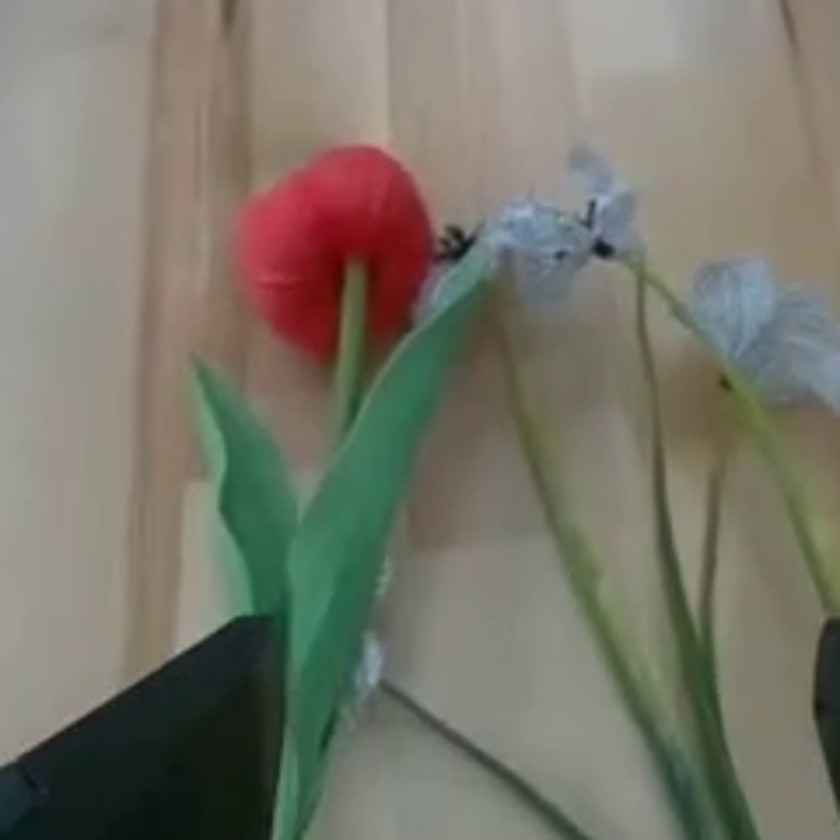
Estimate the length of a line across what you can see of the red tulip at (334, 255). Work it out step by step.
Physical size ≈ 3.7 cm
Endpoints: (247, 284), (427, 225)
Apparent size = √((427 − 247)² + (284 − 225)²) = 189 px
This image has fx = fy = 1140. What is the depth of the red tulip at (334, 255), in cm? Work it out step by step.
Depth = focal length × physical size / apparent size = 1140 × 3.7 / 189 = 22.3 cm
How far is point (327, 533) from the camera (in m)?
0.187
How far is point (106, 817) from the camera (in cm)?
6.6
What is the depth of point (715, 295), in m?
0.207
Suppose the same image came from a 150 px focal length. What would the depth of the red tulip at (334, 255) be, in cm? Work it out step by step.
Depth = focal length × physical size / apparent size = 150 × 3.7 / 189 = 2.9 cm
